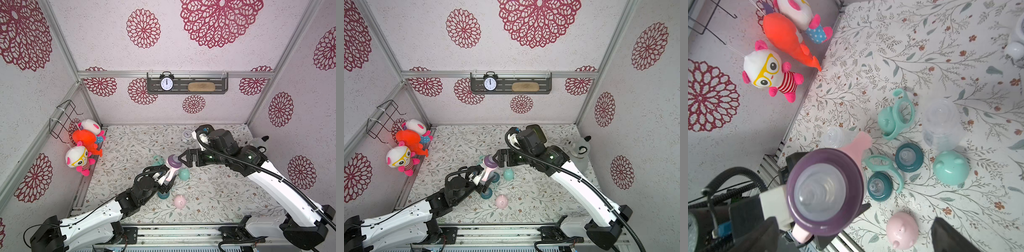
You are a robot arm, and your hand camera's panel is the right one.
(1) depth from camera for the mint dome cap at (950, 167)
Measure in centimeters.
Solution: 31 cm
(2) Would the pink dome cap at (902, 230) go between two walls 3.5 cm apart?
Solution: nope
